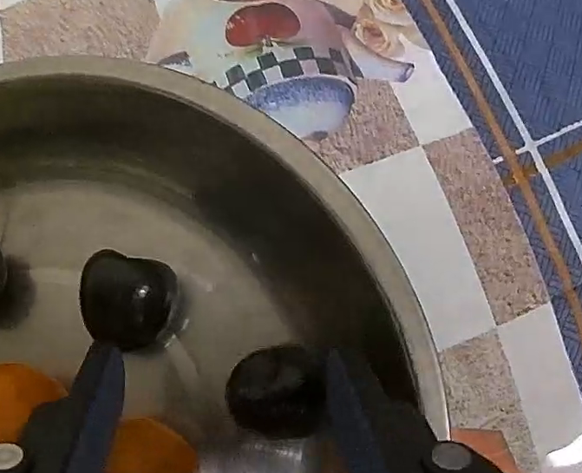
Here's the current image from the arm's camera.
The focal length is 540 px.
Operator: What's the extra depth of the surface at (74, 294) beyond the surface at (406, 470)? I need it in mm.
Robot: Estimated 81 mm.
Operator: Can you tell how far the surface at (478, 197) is from the camera? I need it in mm.
Robot: 161 mm or so.
Operator: Between the surface at (78, 10) and the surface at (478, 197), what's the distance? I need it in mm.
Robot: About 165 mm apart.
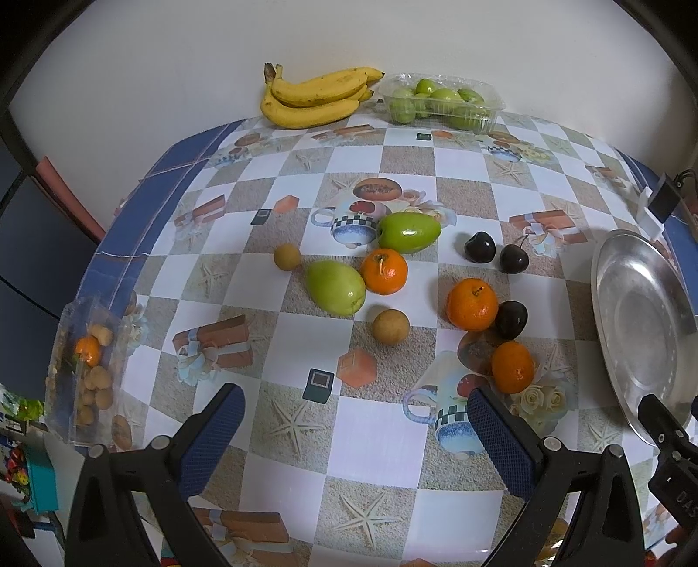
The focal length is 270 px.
Operator: What's the extra depth of the surface at (135, 406) beyond the surface at (401, 512)? I need it in mm.
Robot: Estimated 61 mm.
Operator: Can you tell how far the surface at (489, 310) is from the camera? I need it in mm.
Robot: 171 mm or so.
Operator: Between the surface at (160, 239) and the surface at (401, 512), what's the distance? I need it in mm.
Robot: About 433 mm apart.
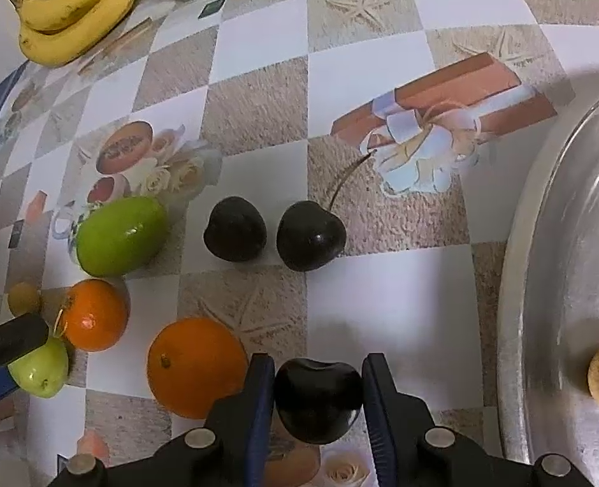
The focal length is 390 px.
Operator: What's the extra depth of the surface at (315, 280) beyond the surface at (527, 208)? I need it in mm.
Robot: Estimated 53 mm.
Operator: Can you tell how far the surface at (457, 59) is from the camera? I need it in mm.
Robot: 168 mm or so.
Operator: Between the surface at (457, 59) and the surface at (325, 190), what's the distance? I need it in mm.
Robot: About 96 mm apart.
